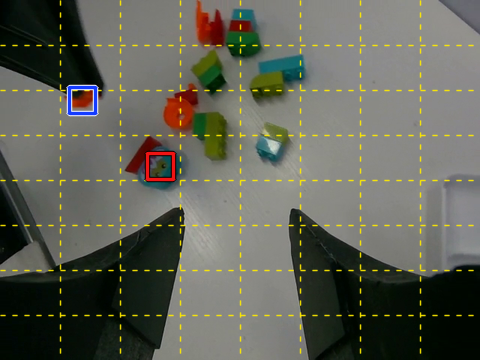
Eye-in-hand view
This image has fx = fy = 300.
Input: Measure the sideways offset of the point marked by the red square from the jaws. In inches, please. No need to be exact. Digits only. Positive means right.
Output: -5
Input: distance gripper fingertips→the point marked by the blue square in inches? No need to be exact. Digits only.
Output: 6
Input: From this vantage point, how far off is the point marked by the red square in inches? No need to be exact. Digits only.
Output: 17
